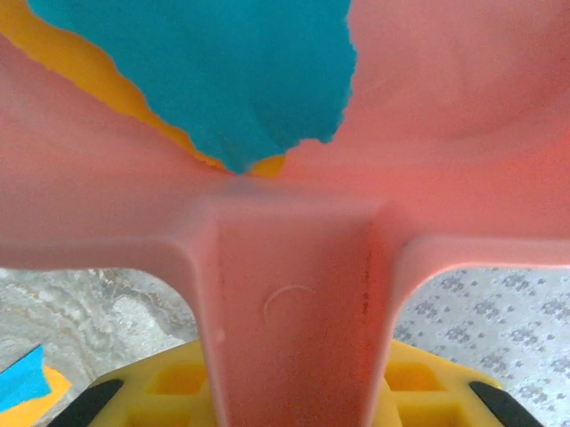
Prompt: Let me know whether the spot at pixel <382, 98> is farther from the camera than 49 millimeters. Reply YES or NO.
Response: YES

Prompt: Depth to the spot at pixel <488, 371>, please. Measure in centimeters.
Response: It's roughly 74.5 centimeters from the lens.

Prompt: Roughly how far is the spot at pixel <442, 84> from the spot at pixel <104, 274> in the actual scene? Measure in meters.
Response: Roughly 0.433 meters.

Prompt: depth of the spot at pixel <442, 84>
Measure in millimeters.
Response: It's about 66 millimeters away.

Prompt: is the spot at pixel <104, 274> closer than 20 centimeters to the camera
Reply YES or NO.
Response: NO

